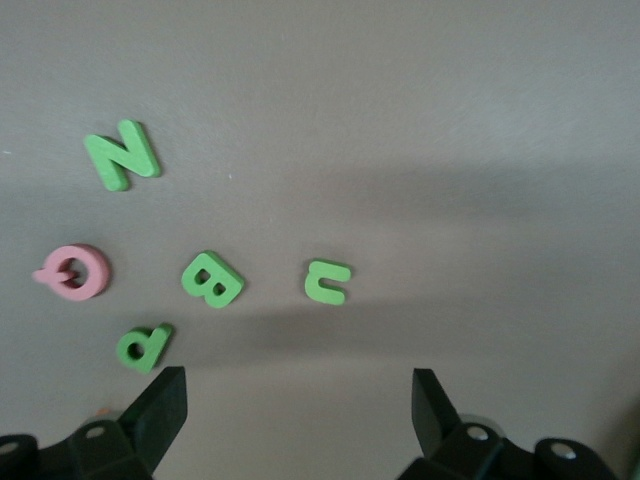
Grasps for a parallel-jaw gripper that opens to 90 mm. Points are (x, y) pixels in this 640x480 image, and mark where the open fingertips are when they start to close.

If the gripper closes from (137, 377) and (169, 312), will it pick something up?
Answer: Yes

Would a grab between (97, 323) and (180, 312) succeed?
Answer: No

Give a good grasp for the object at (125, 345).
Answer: [[108, 324], [180, 358]]

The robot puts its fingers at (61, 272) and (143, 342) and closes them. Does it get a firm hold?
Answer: No

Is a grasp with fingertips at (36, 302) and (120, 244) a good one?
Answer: Yes

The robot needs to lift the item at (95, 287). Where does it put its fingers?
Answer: [[53, 229], [102, 312]]

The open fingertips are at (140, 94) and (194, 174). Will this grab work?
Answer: No

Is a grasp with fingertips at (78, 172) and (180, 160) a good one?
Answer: Yes

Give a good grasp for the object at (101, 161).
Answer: [[83, 174], [170, 139]]

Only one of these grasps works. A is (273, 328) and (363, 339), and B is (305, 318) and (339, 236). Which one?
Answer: B

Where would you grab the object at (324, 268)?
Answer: [[288, 270], [363, 290]]

